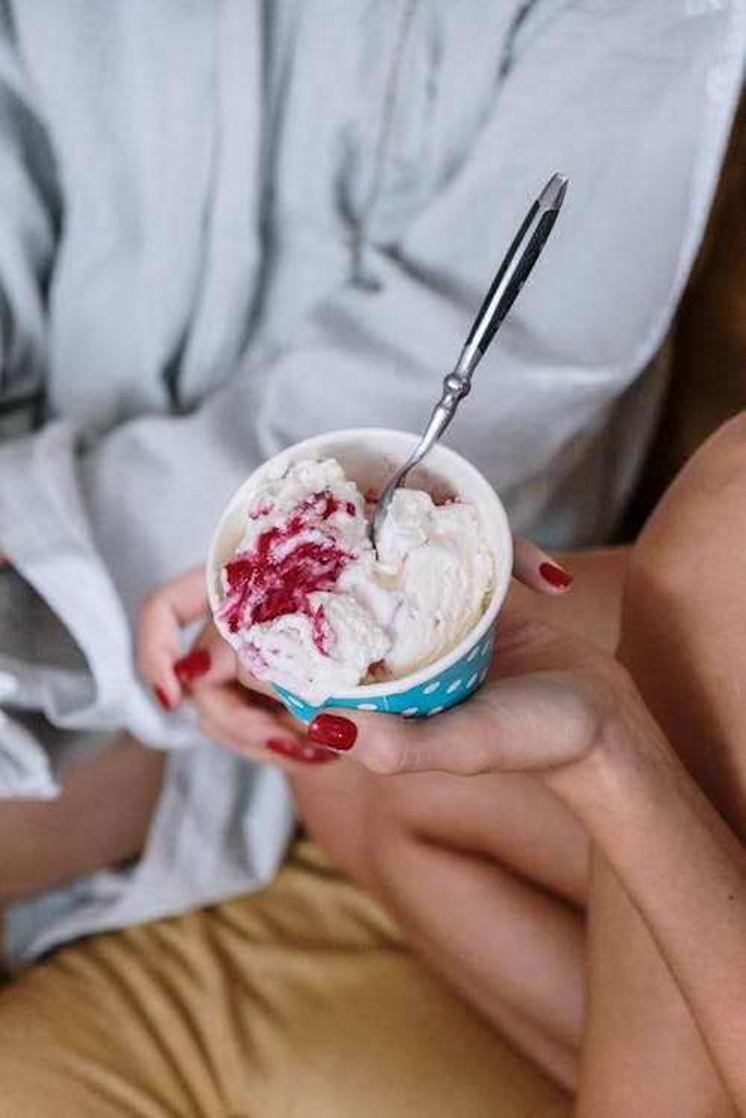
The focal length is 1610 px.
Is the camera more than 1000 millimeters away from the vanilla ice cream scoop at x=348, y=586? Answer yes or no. no
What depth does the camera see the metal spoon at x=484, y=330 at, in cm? Roughly 48.6 centimeters.
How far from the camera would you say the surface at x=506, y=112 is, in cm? Its depth is about 65.9 centimeters.
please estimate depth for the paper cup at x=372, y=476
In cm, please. Somewhere near 52.4 centimeters.
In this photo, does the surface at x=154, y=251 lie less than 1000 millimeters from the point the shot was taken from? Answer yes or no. yes
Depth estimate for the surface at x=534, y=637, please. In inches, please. I'd say 21.4 inches.
